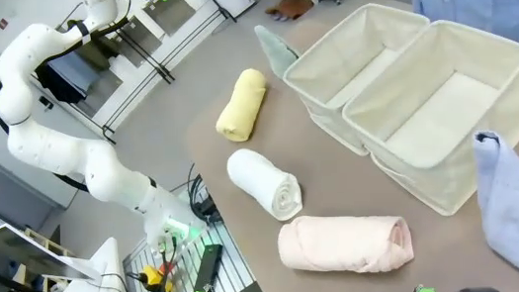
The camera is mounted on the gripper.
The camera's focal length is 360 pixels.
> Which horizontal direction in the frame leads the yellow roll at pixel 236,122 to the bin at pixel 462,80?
right
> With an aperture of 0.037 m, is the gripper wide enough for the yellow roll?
no
